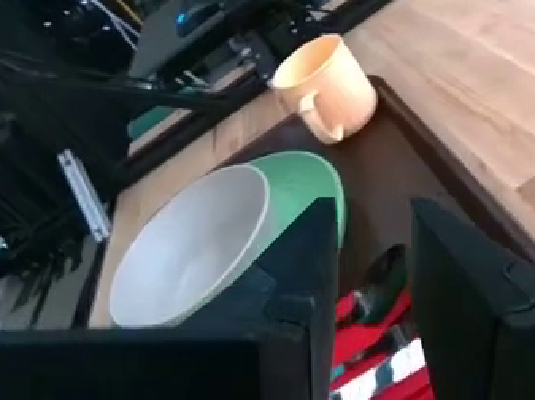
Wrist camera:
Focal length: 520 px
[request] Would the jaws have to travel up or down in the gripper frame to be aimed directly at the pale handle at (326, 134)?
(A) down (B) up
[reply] (A)
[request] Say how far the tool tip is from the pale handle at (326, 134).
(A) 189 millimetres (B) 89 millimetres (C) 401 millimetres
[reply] (C)
